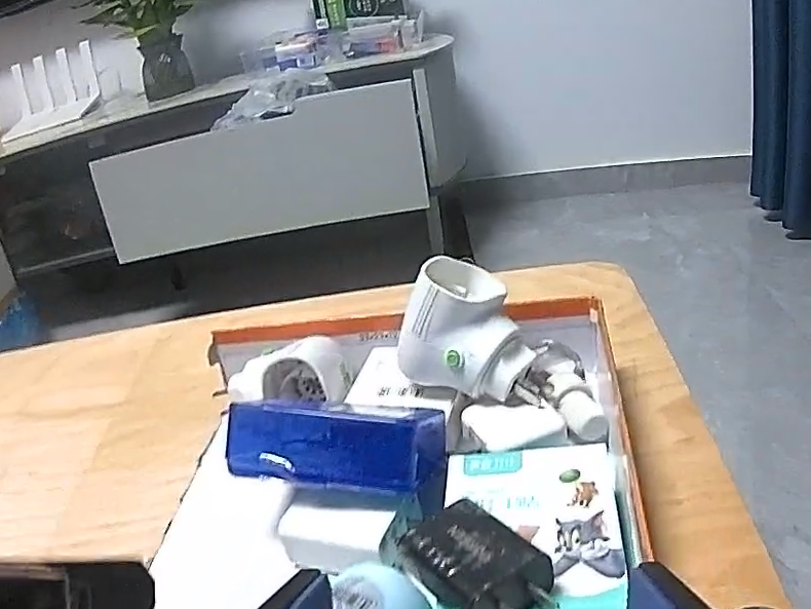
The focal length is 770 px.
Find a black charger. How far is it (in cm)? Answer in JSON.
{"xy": [473, 563], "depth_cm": 24.4}
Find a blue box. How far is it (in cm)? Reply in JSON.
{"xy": [335, 445], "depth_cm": 30.0}
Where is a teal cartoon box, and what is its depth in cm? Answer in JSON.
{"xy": [545, 511], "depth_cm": 28.7}
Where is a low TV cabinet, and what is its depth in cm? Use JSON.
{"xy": [268, 173], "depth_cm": 119.1}
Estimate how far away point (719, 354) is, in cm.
111.4
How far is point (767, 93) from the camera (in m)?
1.37
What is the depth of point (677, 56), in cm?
151.9
